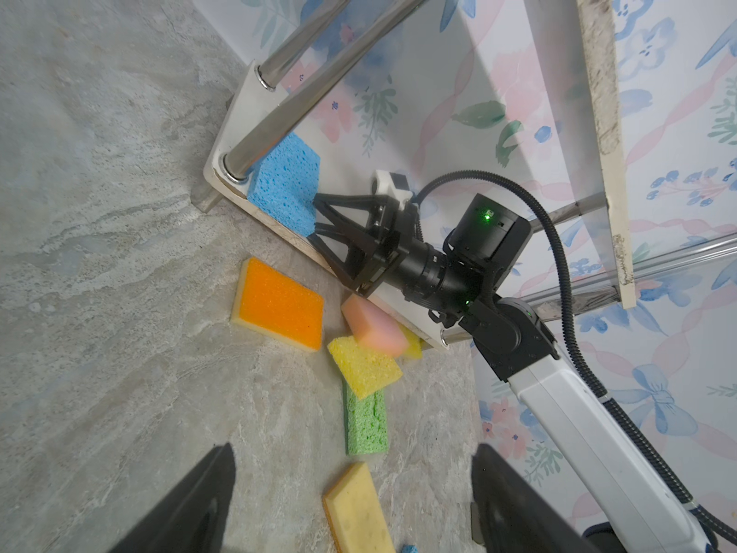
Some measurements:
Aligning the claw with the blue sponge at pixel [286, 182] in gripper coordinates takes 6.7 centimetres to the left and 3.0 centimetres up.
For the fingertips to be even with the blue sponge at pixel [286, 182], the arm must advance 28.5 centimetres.
